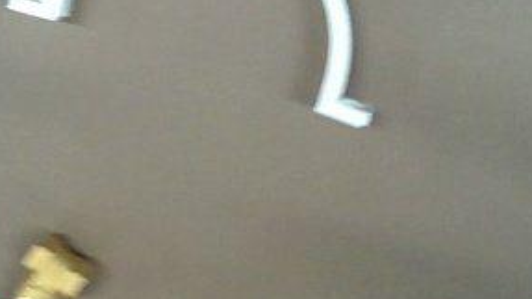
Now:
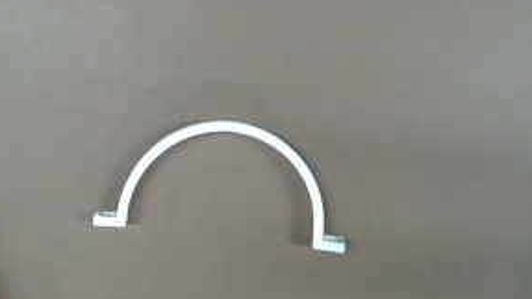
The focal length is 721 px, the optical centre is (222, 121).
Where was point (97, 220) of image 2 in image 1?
[15, 1]
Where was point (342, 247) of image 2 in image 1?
[362, 120]
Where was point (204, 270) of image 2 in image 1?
[161, 109]
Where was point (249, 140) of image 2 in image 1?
out of view
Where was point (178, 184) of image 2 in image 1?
out of view
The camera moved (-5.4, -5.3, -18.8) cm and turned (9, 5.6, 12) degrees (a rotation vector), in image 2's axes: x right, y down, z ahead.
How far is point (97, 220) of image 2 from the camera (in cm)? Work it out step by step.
Same point in image 1: (15, 1)
Lens distortion: small
With the camera's turn undone = (15, 1) rotated by (-9, -5.6, -12) degrees = (-70, 167)
Disparity in x = -70 − 97 = -167 px
Pixels from centre = -70 − 222 = -292 px
Depth = (focal length × move right − pixels from centre × move ahead) / disparity = (721 × (-5.4) − (-292) × (-18.8)) / (-167) = (-3893.4 − 5489.6) / (-167) = -9383 / (-167) = 56.2 cm
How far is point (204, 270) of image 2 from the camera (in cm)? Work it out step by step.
Same point in image 1: (161, 109)
Lens distortion: small
With the camera's turn undone = (161, 109) rotated by (-9, -5.6, -12) degrees = (99, 244)
Disparity in x = 99 − 204 = -105 px
Pixels from centre = 99 − 222 = -123 px
Depth = (focal length × move right − pixels from centre × move ahead) / disparity = (721 × (-5.4) − (-123) × (-18.8)) / (-105) = (-3893.4 − 2312.4) / (-105) = -6205.8 / (-105) = 59.1 cm
